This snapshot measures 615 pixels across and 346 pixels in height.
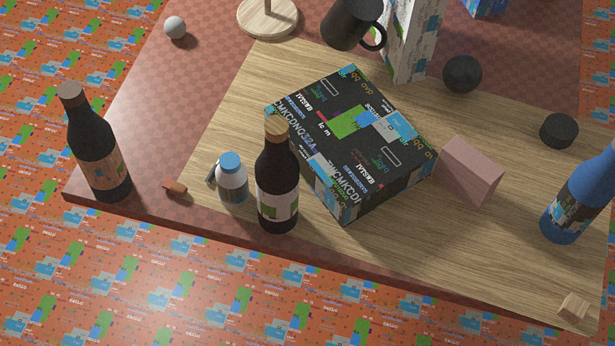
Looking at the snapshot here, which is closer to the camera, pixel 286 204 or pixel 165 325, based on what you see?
pixel 286 204

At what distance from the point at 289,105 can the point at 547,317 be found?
0.487 meters

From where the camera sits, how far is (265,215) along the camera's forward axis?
0.885 m

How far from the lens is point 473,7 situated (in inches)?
46.12

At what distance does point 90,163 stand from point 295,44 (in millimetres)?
448

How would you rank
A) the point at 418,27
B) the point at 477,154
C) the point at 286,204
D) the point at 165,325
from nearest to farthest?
the point at 286,204
the point at 477,154
the point at 418,27
the point at 165,325

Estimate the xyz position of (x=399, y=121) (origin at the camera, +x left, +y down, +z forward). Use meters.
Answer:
(-0.142, -0.079, 0.968)

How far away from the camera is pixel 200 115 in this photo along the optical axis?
1.038 m

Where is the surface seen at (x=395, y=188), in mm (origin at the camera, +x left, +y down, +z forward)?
(-133, 23, 939)

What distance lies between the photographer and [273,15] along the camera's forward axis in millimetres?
1149

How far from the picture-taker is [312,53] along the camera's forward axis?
44.14 inches

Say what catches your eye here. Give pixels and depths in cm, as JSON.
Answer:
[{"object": "plug", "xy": [175, 187], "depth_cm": 94.3}, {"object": "bottle", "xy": [232, 180], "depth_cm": 88.4}, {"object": "cap", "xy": [559, 131], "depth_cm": 101.1}, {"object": "ball", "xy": [462, 74], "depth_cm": 102.9}]

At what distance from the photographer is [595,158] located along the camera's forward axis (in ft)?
2.647

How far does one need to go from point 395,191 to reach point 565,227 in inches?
9.71

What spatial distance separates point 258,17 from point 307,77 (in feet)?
0.523

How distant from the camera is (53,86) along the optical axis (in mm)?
2185

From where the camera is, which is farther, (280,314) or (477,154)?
(280,314)

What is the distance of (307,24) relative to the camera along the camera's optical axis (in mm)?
1160
